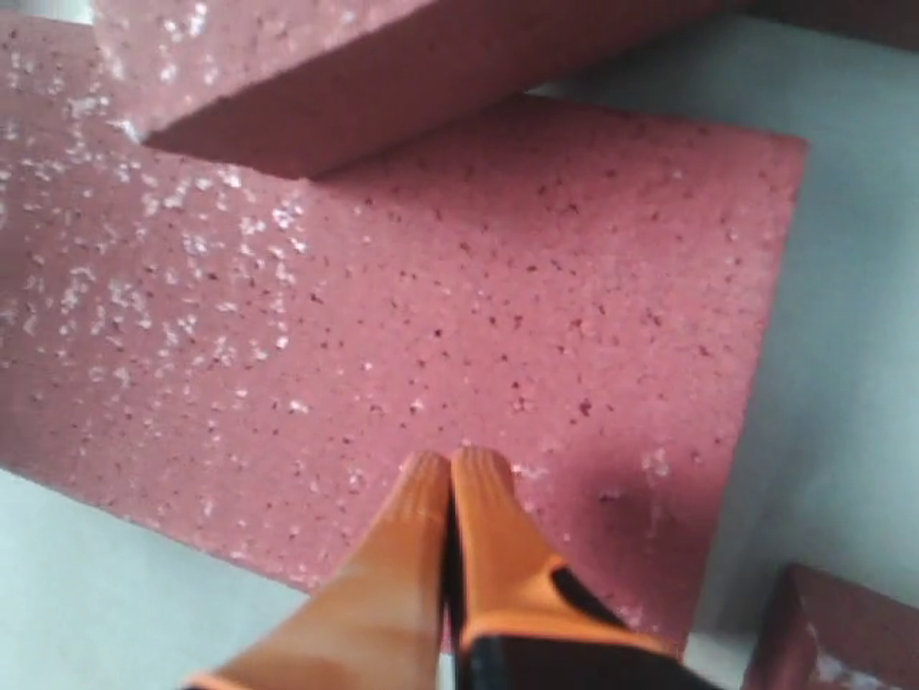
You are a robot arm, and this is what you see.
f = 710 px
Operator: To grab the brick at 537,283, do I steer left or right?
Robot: Right
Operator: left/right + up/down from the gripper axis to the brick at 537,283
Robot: Right 1.8 cm, up 2.7 cm
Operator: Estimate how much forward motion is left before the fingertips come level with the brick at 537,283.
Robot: 3.7 cm
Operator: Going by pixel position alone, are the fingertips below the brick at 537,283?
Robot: Yes
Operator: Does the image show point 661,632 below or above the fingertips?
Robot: Below
